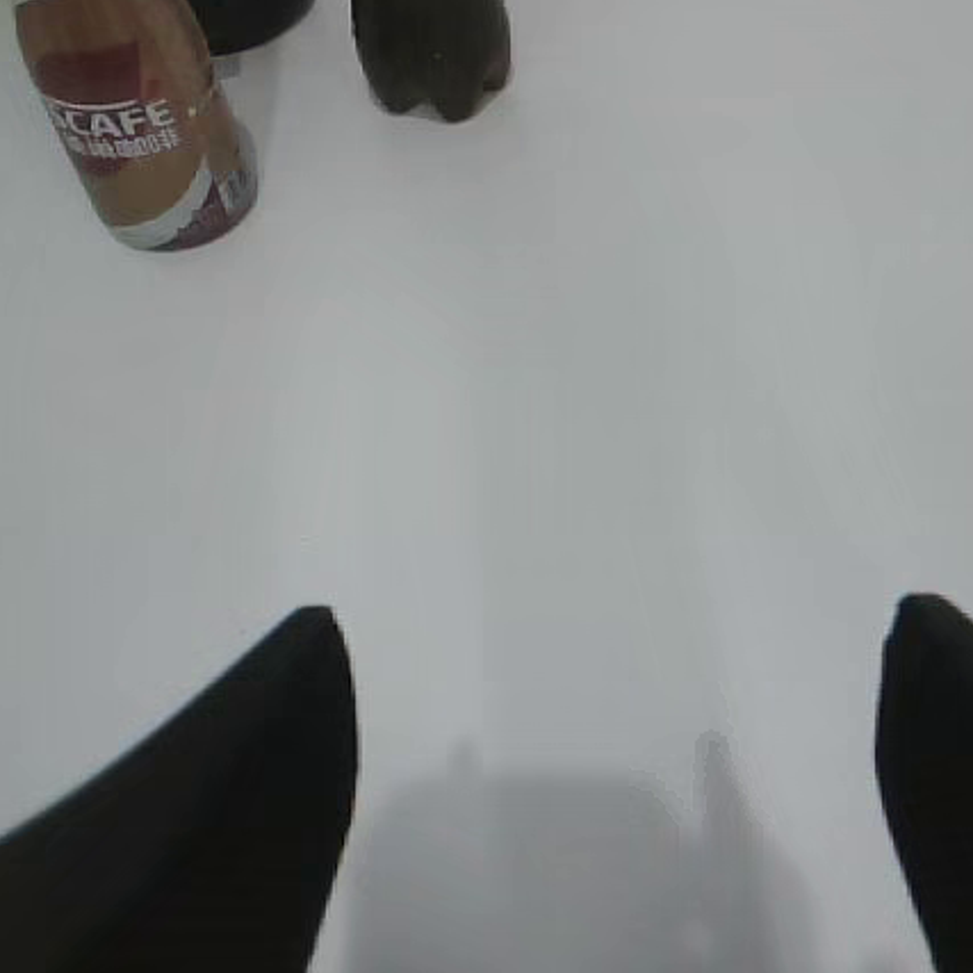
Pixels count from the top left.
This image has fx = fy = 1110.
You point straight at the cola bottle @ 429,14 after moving 6.0cm left and 5.2cm up.
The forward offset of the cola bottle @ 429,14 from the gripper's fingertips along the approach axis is 31.2cm.
